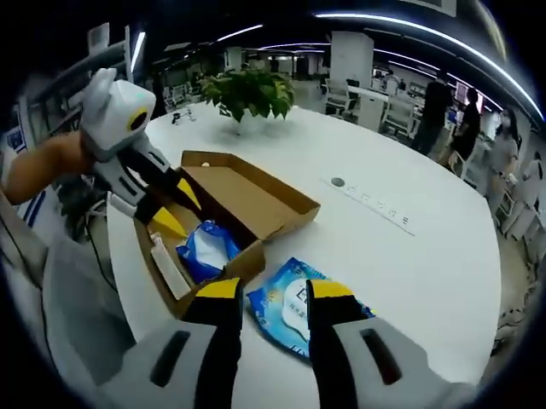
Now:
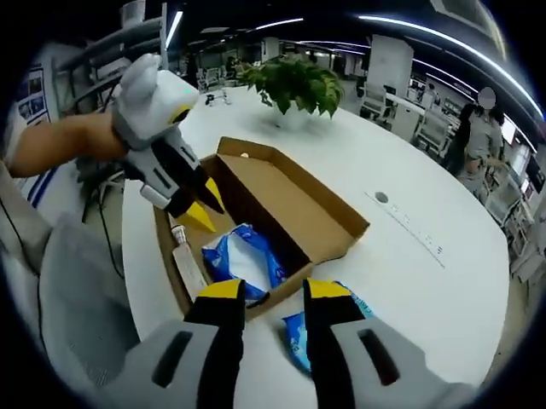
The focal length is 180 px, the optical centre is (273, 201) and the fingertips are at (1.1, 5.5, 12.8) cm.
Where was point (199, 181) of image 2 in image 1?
[170, 183]
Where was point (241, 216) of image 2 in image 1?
[205, 214]
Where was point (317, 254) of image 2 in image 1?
[266, 233]
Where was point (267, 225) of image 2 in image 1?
[225, 218]
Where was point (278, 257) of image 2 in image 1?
[237, 243]
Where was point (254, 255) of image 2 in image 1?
[217, 244]
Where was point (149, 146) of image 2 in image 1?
[115, 156]
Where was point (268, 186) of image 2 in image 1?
[225, 187]
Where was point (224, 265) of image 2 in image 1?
[192, 255]
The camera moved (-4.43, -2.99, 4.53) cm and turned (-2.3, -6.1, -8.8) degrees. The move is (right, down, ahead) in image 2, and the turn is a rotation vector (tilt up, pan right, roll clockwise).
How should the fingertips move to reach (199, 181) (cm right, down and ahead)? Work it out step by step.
In image 1: (170, 183)
Lens distortion: too large to triangulate
Depth ≈ 20.6 cm
Right of the camera ≈ -9.1 cm
Down from the camera ≈ -2.5 cm
From the fingertips = (right, down, depth) - fingertips = (-9.1, -2.5, 20.6) - (1.1, 5.5, 12.8) = (-10.2, -8.0, 7.8) cm
Between the fingers? no
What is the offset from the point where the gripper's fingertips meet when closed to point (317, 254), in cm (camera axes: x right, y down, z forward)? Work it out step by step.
In image 1: (266, 233)
Lens distortion: too large to triangulate
Depth ≈ 21.1 cm
Right of the camera ≈ 5.4 cm
Down from the camera ≈ 6.5 cm
From the fingertips = (right, down, depth) - fingertips = (5.4, 6.5, 21.1) - (1.1, 5.5, 12.8) = (4.3, 1.0, 8.3) cm
Between the fingers? no
